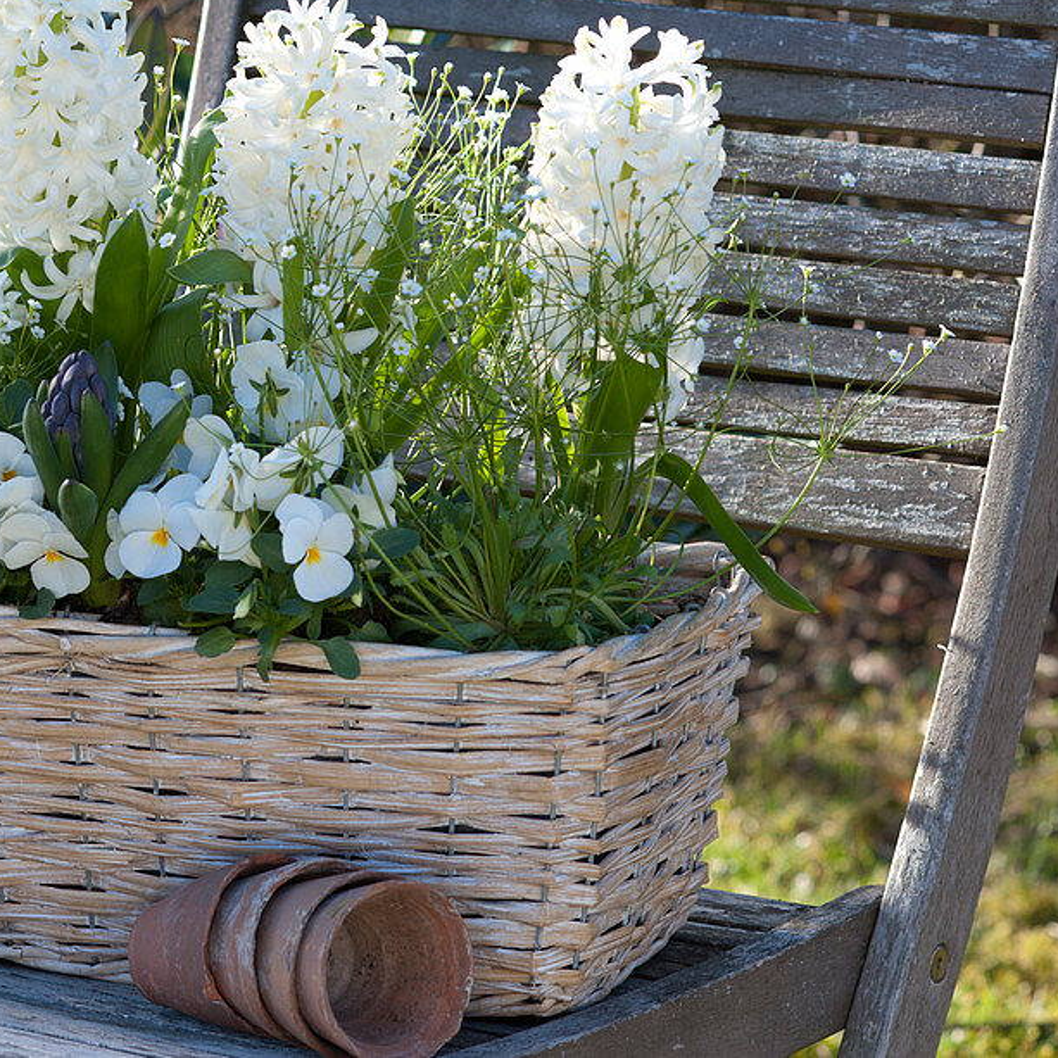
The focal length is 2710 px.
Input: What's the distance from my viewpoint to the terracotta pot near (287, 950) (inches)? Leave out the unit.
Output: 38.9
